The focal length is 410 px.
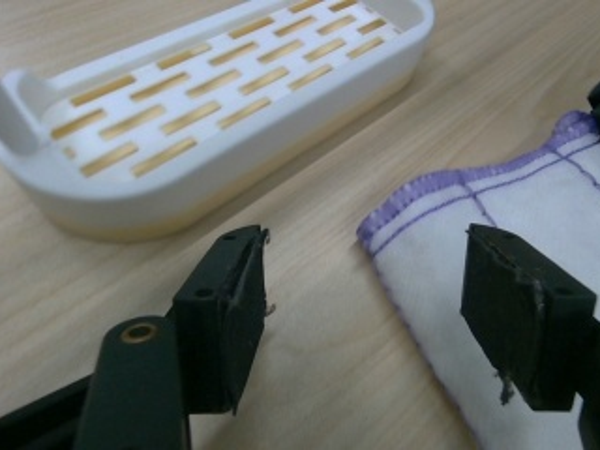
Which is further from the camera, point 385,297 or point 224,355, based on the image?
point 385,297

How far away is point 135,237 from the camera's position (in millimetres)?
125

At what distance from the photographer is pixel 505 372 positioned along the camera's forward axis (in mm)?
76

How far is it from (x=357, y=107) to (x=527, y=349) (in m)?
0.11

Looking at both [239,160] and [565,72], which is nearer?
[239,160]

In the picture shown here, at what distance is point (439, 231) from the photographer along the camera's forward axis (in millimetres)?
123

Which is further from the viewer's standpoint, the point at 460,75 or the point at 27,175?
the point at 460,75

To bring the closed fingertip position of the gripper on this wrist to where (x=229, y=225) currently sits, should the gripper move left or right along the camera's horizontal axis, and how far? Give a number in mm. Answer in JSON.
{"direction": "left", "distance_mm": 42}

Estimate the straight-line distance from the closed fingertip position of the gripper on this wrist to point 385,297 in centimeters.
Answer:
2.2

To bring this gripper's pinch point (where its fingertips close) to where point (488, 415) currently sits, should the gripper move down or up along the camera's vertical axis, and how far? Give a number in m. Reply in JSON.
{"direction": "down", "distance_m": 0.036}

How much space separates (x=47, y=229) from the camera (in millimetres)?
128

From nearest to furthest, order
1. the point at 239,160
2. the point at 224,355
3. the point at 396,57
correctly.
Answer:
1. the point at 224,355
2. the point at 239,160
3. the point at 396,57

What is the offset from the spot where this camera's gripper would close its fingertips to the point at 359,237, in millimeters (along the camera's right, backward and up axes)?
(1, -22, 3)

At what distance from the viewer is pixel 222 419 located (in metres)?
0.11

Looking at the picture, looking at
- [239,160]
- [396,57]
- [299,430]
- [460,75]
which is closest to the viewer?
[299,430]

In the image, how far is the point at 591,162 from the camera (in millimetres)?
140

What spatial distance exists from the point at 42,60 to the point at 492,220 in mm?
173

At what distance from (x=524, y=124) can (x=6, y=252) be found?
0.20 metres

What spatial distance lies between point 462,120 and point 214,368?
0.15 metres

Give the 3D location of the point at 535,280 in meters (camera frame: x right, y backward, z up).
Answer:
(0.041, -0.068, -0.010)

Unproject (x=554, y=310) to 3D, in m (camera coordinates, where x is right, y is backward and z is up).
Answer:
(0.041, -0.063, -0.014)

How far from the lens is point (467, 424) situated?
10.6 cm

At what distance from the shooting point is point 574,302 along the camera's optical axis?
0.06m

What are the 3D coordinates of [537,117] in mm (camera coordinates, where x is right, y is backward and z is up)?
(107, -175, 49)

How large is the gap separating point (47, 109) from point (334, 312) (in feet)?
0.36

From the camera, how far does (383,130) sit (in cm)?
16.1
